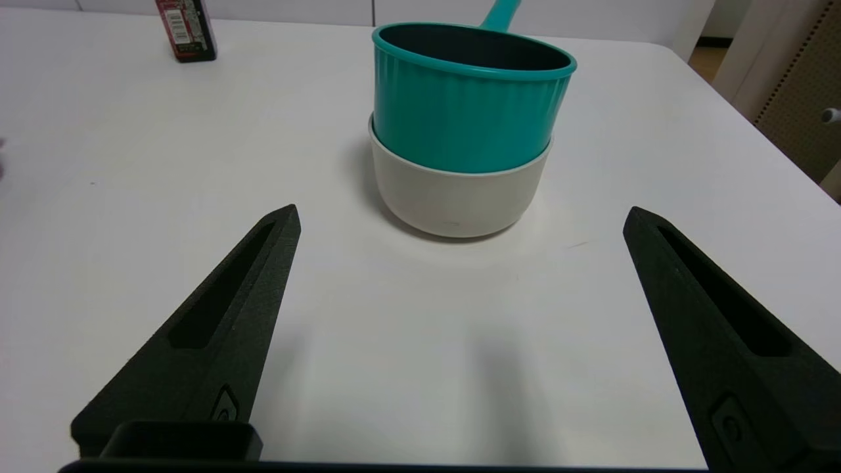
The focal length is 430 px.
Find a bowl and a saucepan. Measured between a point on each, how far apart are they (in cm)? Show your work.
Bowl: at (453, 198), depth ≈ 22.9 cm
Saucepan: at (466, 112), depth ≈ 20.0 cm
Gap across the image ≈ 3.7 cm
Depth gap = 22.9 − 20.0 = 2.9 cm
Total distance = √(gap across the image² + depth gap²) = √(3.7² + 2.9²) = 4.7 cm
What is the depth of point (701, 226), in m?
0.292
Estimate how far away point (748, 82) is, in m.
1.343
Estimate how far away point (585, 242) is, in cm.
27.3
